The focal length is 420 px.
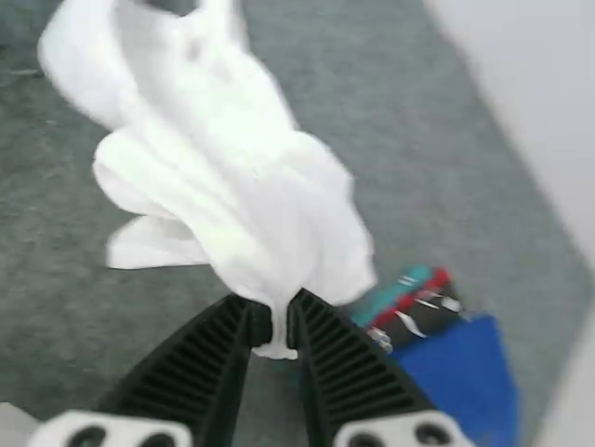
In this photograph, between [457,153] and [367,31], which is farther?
[457,153]

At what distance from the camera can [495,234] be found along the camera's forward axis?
48.8 centimetres

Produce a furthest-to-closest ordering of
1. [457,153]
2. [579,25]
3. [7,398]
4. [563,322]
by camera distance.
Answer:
[563,322], [457,153], [579,25], [7,398]

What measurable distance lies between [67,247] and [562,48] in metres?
0.465

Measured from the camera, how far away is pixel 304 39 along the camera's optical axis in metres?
0.369

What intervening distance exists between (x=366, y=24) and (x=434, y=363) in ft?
1.031

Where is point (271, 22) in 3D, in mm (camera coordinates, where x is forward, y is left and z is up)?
(354, 30, 169)

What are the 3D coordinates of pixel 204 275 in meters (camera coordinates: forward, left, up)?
(0.314, 0.076, -0.038)

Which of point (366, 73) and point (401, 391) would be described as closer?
point (401, 391)

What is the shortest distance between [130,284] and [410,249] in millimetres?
261

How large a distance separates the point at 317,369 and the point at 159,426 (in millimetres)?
37

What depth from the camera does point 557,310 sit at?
541 mm

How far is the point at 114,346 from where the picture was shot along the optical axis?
28.0cm

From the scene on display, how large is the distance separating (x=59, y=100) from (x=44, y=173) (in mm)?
49

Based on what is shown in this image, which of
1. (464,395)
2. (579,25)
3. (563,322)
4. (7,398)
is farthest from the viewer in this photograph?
(563,322)

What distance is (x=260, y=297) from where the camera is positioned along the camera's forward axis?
0.429ft

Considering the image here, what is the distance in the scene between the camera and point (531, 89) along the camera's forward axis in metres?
0.459

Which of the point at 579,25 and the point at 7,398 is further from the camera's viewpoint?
the point at 579,25

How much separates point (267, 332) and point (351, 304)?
263 millimetres

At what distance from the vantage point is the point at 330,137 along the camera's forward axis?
0.378 m

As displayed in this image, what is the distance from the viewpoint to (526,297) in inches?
20.08

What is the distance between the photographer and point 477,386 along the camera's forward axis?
1.113 feet

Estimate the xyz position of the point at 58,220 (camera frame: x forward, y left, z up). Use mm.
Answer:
(269, 159, 2)
